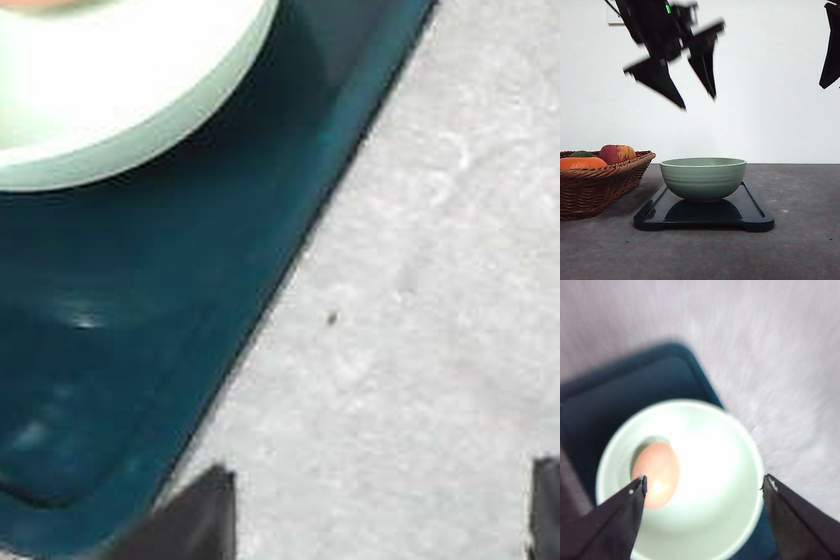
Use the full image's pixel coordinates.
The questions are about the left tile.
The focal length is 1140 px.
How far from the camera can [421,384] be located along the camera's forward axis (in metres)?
0.290

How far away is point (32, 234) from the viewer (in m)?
0.315

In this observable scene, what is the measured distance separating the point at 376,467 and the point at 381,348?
30mm

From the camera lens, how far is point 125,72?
1.055ft

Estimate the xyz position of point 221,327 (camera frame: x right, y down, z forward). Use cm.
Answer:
(-1.5, 1.2, 29.5)

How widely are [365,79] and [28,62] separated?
94mm

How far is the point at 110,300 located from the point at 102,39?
7.6 cm

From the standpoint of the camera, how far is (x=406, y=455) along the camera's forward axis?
0.934ft

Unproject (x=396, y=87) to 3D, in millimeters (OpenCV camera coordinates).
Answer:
(33, -54, 318)

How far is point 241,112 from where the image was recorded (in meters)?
0.319

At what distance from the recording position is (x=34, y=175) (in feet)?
0.887

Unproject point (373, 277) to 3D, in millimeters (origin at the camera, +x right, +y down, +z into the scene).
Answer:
(25, -1, 301)

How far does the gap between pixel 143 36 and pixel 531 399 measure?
0.146m

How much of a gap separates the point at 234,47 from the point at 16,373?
0.337ft

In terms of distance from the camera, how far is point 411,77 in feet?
1.044

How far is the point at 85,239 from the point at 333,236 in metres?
0.066

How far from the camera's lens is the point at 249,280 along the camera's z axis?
11.75 inches

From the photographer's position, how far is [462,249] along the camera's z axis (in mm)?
300
